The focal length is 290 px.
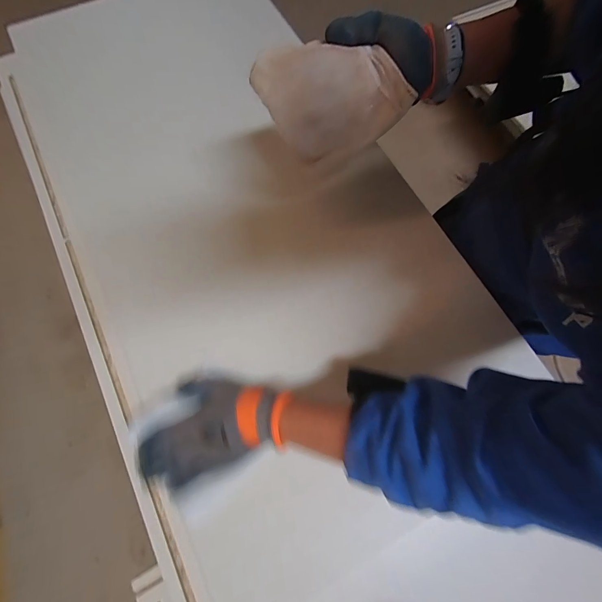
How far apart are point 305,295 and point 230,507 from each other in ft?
1.03

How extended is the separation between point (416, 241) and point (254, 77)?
1.019 ft

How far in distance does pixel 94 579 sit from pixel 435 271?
1.88m

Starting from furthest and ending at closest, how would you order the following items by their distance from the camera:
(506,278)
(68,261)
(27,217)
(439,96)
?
(27,217)
(68,261)
(506,278)
(439,96)

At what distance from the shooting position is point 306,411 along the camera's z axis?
333 mm

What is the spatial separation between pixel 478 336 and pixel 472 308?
1.67 inches

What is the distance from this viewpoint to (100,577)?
129.7 centimetres

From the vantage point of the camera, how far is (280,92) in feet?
1.08

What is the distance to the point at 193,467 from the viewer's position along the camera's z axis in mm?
356

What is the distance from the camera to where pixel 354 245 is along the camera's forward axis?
1.596 ft

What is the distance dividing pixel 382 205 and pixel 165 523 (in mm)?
557

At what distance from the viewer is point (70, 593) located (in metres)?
1.23

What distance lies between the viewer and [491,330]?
1.392 ft

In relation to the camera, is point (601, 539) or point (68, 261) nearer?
point (601, 539)

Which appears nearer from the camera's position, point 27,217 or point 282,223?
point 282,223

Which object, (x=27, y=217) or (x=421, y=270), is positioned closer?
(x=421, y=270)

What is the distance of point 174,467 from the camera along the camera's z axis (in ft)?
1.15

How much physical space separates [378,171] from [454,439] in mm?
431

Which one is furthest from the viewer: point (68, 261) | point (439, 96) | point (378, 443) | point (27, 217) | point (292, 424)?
point (27, 217)

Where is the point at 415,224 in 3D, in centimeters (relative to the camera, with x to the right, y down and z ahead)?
(18.2, -12.3, 47.1)

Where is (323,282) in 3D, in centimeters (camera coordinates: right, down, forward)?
(3.7, -3.1, 48.2)

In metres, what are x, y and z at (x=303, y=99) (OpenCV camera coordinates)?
(0.003, -0.227, 0.331)

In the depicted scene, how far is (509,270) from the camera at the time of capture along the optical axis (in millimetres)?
406
